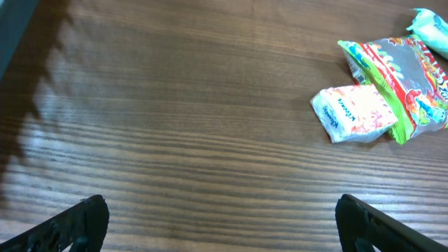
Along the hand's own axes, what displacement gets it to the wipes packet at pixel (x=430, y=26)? In the tool frame, the offset from the fingertips to the wipes packet at pixel (x=430, y=26) is 30 centimetres to the right, 6 centimetres up and 29 centimetres forward.
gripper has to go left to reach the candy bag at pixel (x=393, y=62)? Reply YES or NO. NO.
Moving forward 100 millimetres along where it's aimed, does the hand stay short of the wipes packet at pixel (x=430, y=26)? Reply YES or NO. YES.
